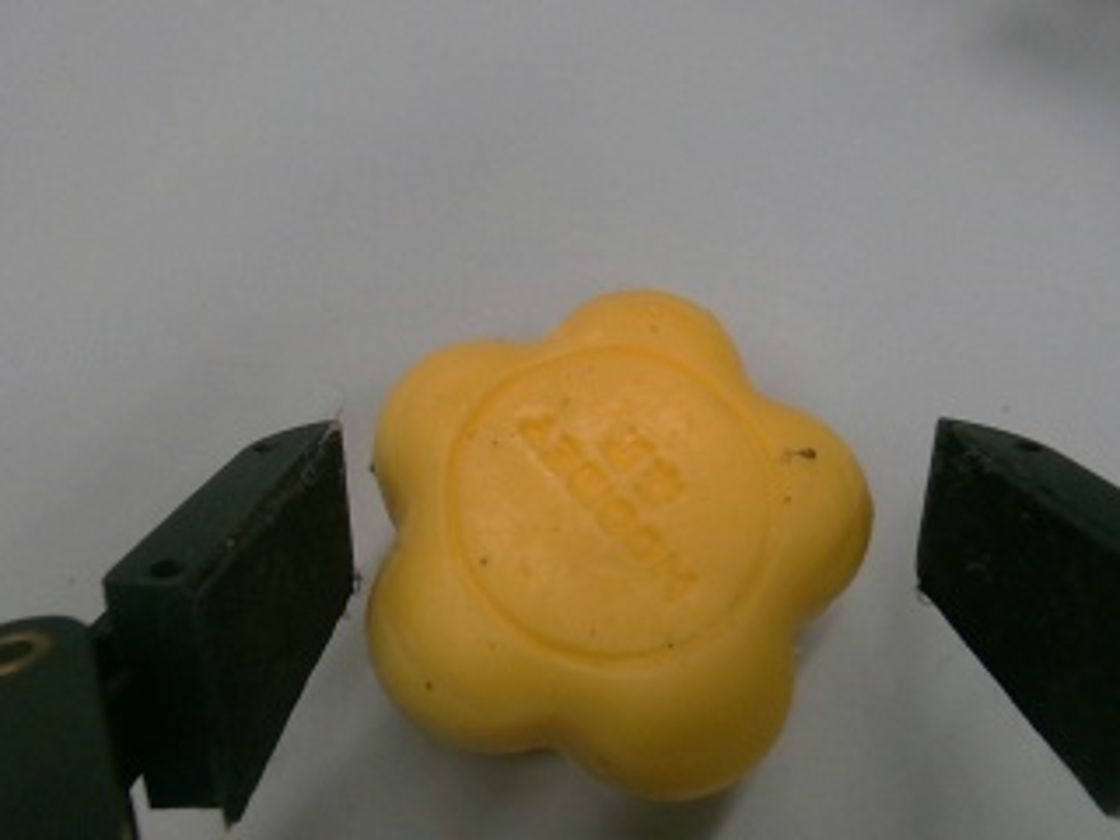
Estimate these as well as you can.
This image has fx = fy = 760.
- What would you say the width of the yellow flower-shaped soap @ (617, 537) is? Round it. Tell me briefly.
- Something like 0.06 metres.
